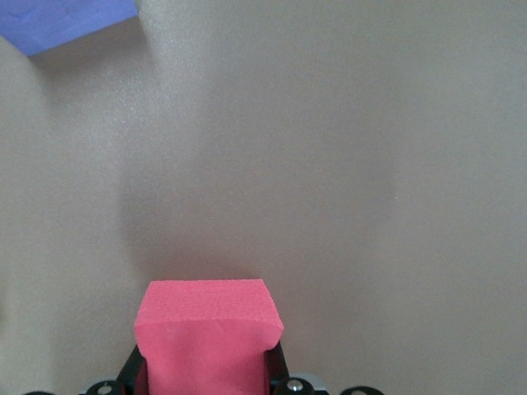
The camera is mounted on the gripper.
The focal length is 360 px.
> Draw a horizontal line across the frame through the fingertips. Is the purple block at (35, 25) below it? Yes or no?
No.
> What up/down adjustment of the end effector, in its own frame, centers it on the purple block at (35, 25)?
Up by 14.7 cm.
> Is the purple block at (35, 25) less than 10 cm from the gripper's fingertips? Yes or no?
No.
